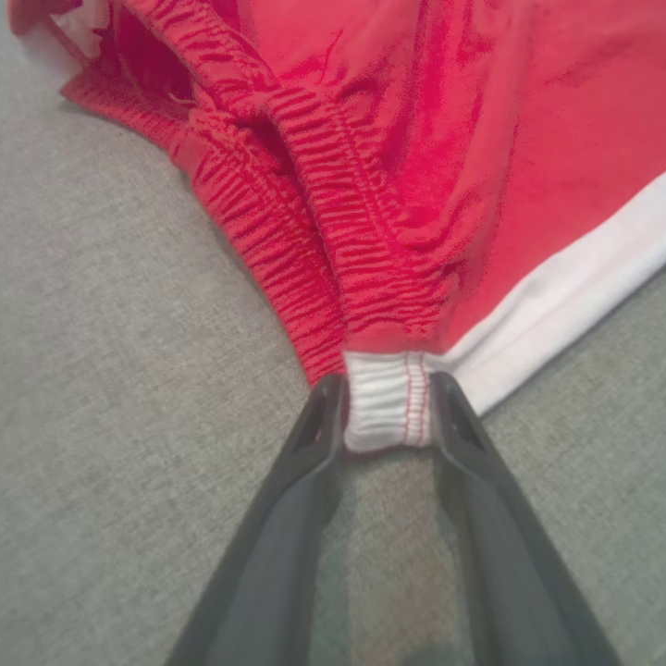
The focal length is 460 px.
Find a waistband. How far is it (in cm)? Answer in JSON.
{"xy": [388, 404], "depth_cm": 9.7}
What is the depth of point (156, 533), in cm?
9.2
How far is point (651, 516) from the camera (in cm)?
10.2
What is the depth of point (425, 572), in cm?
9.4
